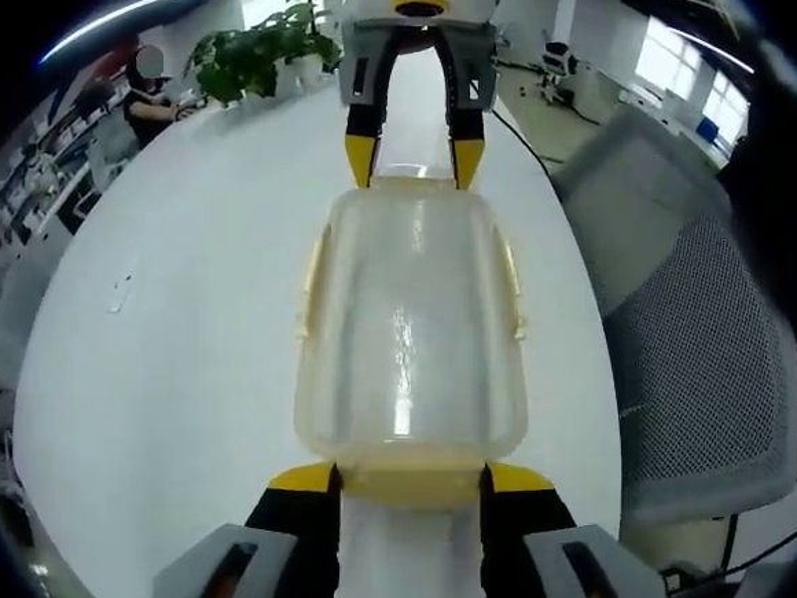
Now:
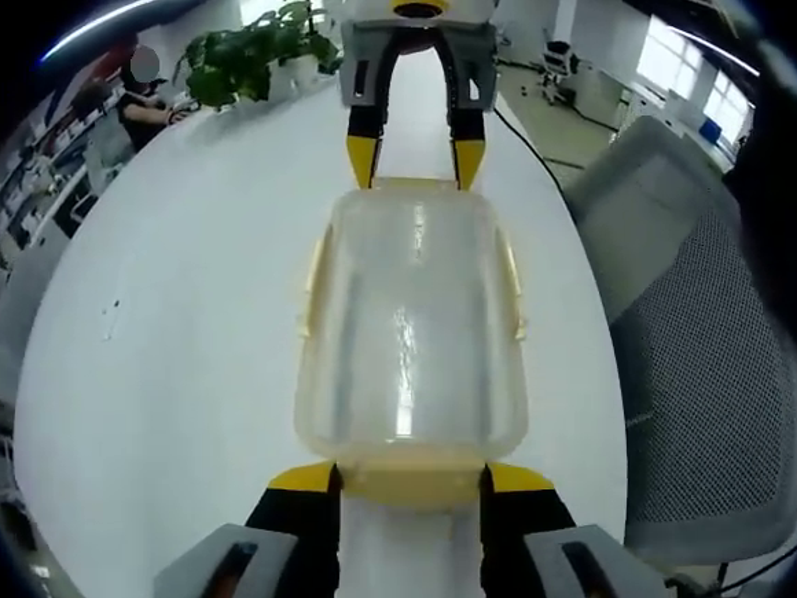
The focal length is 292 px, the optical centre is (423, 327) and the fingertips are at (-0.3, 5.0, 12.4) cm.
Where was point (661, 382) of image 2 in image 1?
[654, 375]
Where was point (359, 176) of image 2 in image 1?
[357, 175]
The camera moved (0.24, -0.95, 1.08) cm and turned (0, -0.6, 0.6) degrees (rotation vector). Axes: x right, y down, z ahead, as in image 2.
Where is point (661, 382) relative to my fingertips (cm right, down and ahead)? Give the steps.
Same point in image 1: (654, 375)
Lens distortion: too large to triangulate
Depth by eye ~ 20.0 cm
Right of the camera ~ 22.2 cm
Down from the camera ~ 5.2 cm
Offset = (right, down, depth) - fingertips = (22.2, 5.2, 20.0) - (-0.3, 5.0, 12.4) = (22.5, 0.2, 7.6) cm
If I closed now, would that point be between the fingertips? no
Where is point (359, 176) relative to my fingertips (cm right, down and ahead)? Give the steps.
Same point in image 1: (357, 175)
Lens distortion: too large to triangulate
Depth by eye ~ 18.4 cm
Right of the camera ~ -4.6 cm
Down from the camera ~ -10.7 cm
Offset = (right, down, depth) - fingertips = (-4.6, -10.7, 18.4) - (-0.3, 5.0, 12.4) = (-4.3, -15.7, 6.0) cm
If I closed now, would that point be between the fingertips? no
